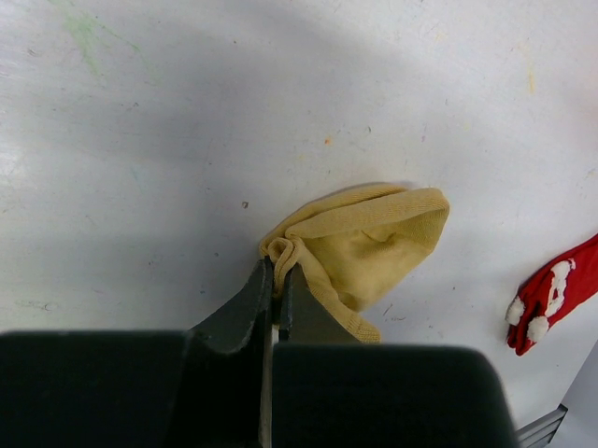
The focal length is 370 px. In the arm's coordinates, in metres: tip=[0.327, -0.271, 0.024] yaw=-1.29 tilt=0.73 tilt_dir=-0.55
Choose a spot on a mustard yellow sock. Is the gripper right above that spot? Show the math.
Mustard yellow sock: at (356, 240)
Spot straight below the gripper: (267, 256)
Error right in the picture ~ 0.039 m
Error up in the picture ~ 0.003 m
Picture right, in the arm's axes = (cos(yaw), sin(yaw)) = (cos(-1.29), sin(-1.29)) = (0.277, -0.961)
Picture up, in the arm's axes = (-sin(yaw), cos(yaw)) = (0.961, 0.277)
Move = error right * picture right + error up * picture up = 0.039 * (0.277, -0.961) + 0.003 * (0.961, 0.277) = (0.014, -0.037) m
New position = tip + move = (0.327, -0.271) + (0.014, -0.037) = (0.341, -0.308) m
Length of the move = sqrt(0.014**2 + (-0.037)**2) = 0.040 m
Lined up (within 0.02 m)? 0.040 >= 0.02, so no
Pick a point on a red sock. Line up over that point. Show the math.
Red sock: at (565, 282)
Spot straight below the gripper: (267, 256)
Error right in the picture ~ 0.293 m
Error up in the picture ~ -0.101 m
Picture right, in the arm's axes = (cos(yaw), sin(yaw)) = (cos(-1.29), sin(-1.29)) = (0.277, -0.961)
Picture up, in the arm's axes = (-sin(yaw), cos(yaw)) = (0.961, 0.277)
Move = error right * picture right + error up * picture up = 0.293 * (0.277, -0.961) + (-0.101) * (0.961, 0.277) = (-0.016, -0.310) m
New position = tip + move = (0.327, -0.271) + (-0.016, -0.310) = (0.311, -0.581) m
Length of the move = sqrt((-0.016)**2 + (-0.310)**2) = 0.310 m
Lined up already (within 0.02 m)? 0.310 >= 0.02, so no
